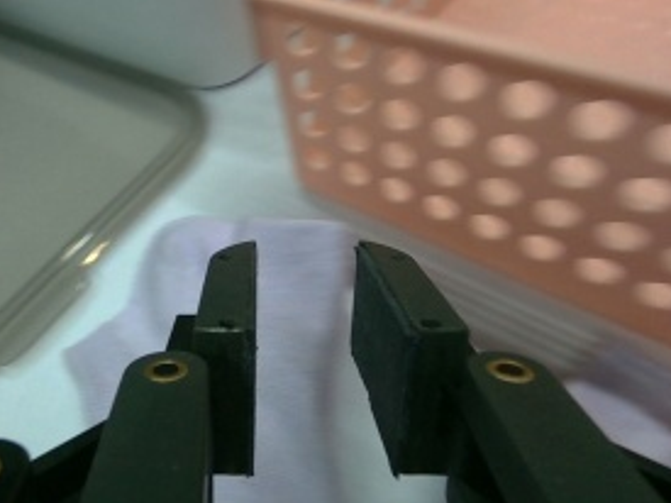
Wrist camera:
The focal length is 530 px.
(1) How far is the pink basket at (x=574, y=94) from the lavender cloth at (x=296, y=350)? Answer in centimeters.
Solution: 9.8
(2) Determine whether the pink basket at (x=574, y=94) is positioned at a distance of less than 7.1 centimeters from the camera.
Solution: no
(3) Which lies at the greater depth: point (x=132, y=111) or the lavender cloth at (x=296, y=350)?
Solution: point (x=132, y=111)
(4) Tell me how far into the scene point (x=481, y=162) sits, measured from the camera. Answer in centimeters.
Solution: 14.3
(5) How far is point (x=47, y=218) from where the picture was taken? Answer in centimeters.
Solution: 19.9
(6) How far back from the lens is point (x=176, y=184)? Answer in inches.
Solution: 8.2
